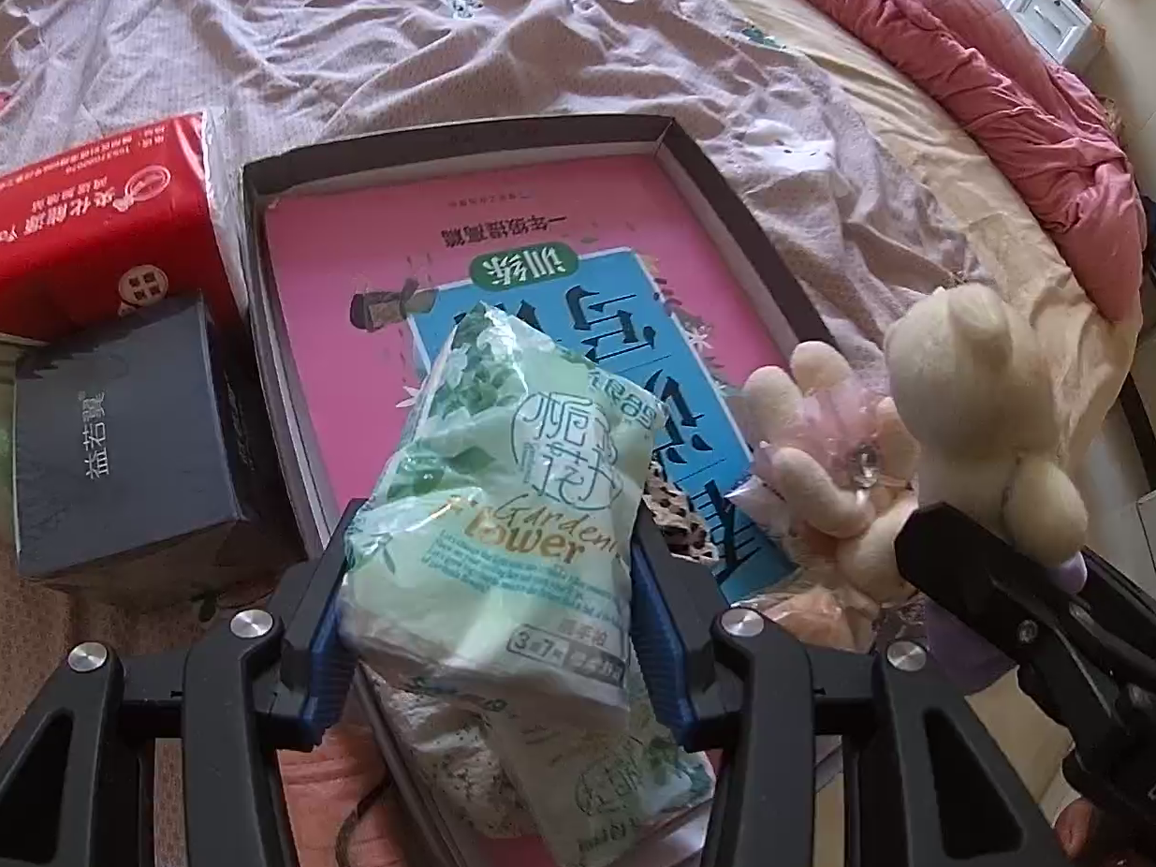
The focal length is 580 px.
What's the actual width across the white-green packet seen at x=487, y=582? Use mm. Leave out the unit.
45

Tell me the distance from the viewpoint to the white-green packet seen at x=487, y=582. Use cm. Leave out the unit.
8.2

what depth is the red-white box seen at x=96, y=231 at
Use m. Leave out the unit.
0.137

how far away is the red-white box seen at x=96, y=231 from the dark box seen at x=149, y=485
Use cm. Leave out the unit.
7.7

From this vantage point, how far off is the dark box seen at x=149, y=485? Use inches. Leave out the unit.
5.0

